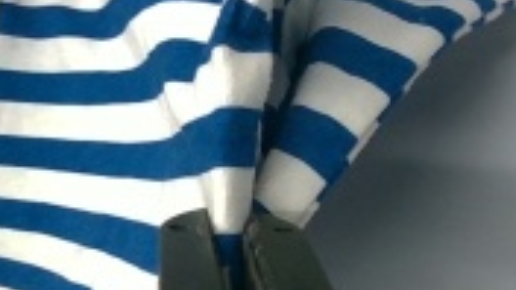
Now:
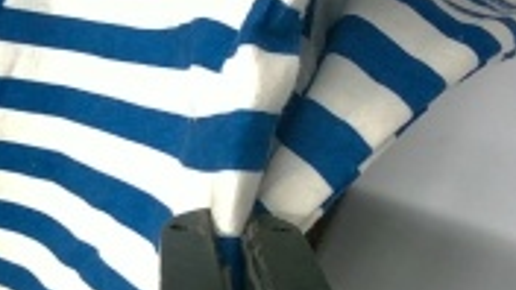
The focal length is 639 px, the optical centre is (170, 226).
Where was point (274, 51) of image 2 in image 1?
moved
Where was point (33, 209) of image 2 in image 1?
moved
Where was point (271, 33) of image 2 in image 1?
moved
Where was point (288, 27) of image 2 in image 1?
moved
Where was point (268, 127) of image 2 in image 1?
moved
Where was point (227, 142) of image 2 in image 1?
moved
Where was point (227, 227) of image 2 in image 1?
moved
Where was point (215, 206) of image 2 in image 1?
moved
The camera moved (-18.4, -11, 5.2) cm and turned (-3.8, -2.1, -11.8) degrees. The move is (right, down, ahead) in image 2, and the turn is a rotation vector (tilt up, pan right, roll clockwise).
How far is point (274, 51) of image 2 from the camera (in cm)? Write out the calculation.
In image 1: it moved, so can't triangulate
Estimated depth ≈ 10.9 cm
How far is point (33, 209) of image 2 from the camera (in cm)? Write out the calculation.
In image 1: it moved, so can't triangulate
Estimated depth ≈ 18.8 cm
